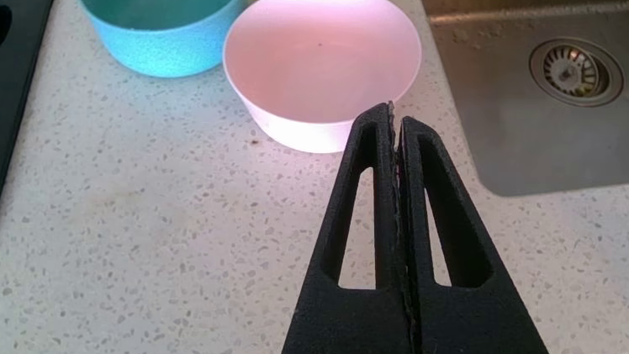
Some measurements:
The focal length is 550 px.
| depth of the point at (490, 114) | 63.3 cm |
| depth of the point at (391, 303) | 8.3 cm |
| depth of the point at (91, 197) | 33.6 cm |
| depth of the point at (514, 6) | 71.5 cm |
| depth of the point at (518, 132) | 61.6 cm |
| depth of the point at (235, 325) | 28.9 cm |
